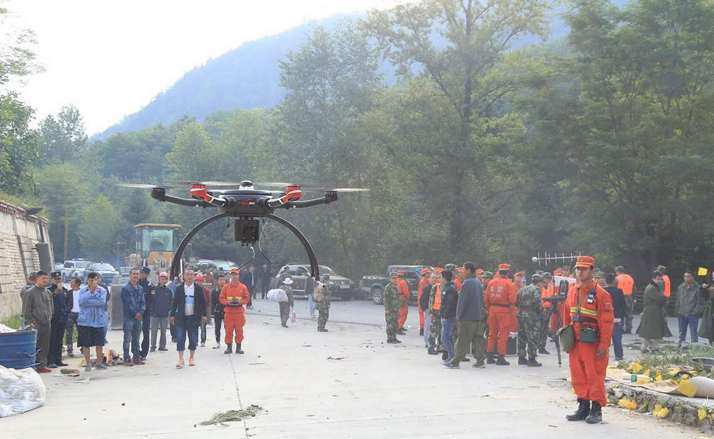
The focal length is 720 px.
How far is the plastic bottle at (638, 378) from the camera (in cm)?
990.6
